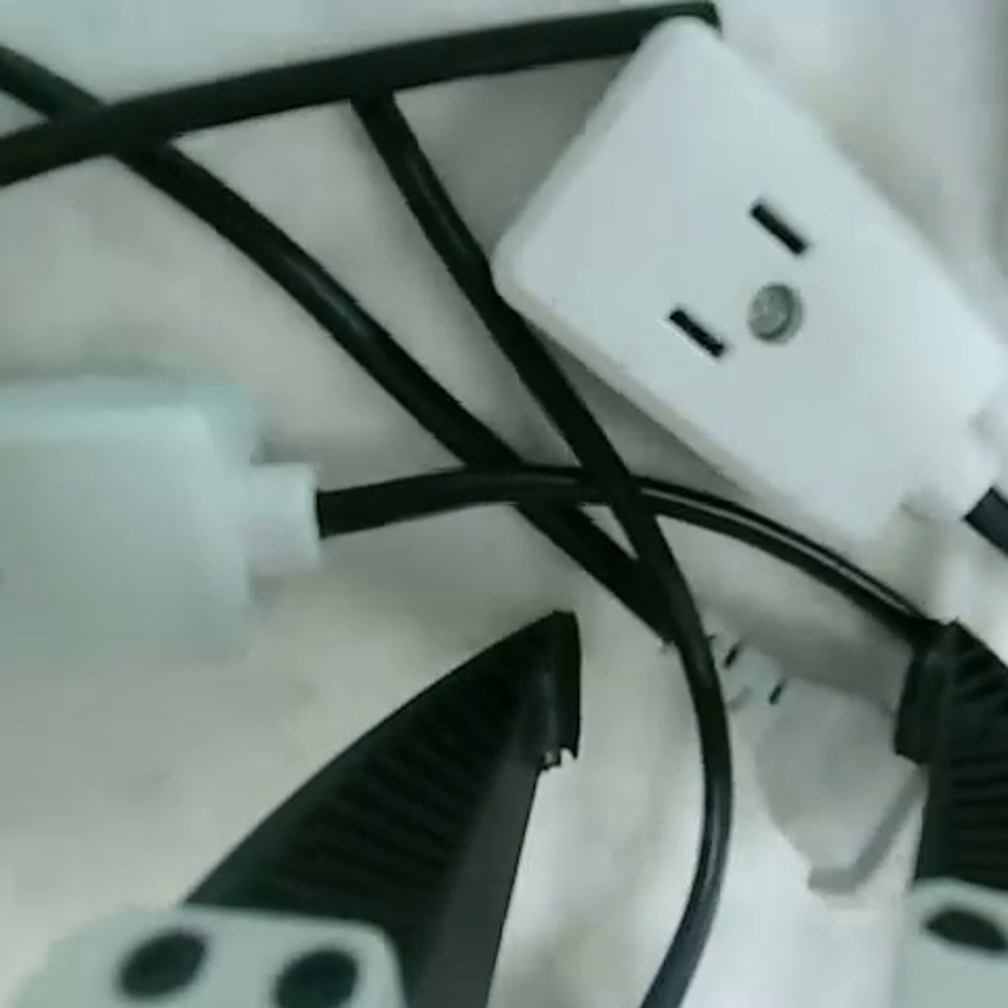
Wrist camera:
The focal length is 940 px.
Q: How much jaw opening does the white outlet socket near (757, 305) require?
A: 2.9 centimeters
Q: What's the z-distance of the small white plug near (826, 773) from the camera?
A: 12.4 centimeters
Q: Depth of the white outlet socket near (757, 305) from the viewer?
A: 9.2 centimeters
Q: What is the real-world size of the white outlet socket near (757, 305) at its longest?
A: 5.3 centimeters
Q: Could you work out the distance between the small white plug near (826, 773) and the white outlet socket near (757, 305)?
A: 6.5 centimeters
